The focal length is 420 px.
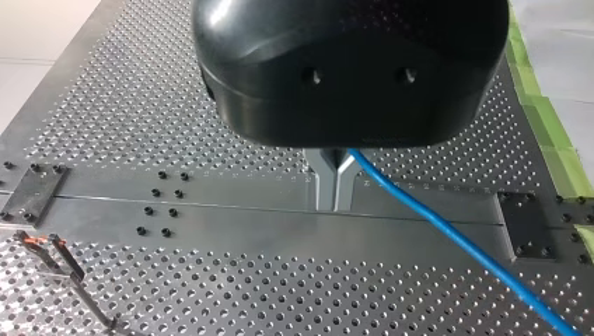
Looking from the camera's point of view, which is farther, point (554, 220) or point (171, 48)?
point (171, 48)

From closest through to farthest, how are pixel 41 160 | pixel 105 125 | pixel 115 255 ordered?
pixel 115 255
pixel 41 160
pixel 105 125

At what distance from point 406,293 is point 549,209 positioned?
234mm

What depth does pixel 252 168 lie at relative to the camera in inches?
23.18

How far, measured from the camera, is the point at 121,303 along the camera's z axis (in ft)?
1.505

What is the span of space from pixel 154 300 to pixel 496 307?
37.1cm

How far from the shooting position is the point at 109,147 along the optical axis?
61.0cm

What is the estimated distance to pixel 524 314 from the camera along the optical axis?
463mm

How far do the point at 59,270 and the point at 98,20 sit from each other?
64.7cm

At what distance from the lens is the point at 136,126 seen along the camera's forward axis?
2.097 ft

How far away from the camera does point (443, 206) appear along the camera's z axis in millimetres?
552

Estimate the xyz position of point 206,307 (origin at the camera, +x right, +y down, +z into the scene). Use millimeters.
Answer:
(-102, 135, 458)

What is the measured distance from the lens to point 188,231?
52.1 cm

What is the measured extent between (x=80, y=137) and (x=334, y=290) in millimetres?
429

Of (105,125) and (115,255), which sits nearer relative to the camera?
(115,255)

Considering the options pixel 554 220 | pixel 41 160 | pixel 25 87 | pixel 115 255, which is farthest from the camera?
pixel 25 87

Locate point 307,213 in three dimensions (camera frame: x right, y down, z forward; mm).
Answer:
(7, 41, 541)

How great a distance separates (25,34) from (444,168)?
1872 millimetres

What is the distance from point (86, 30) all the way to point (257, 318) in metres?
0.664

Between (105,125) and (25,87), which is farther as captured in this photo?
(25,87)

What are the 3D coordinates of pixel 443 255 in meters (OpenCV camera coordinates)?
(0.167, 0.088, 0.504)

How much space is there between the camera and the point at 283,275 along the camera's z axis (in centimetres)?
48.4

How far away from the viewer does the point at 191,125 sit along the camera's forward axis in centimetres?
64.4
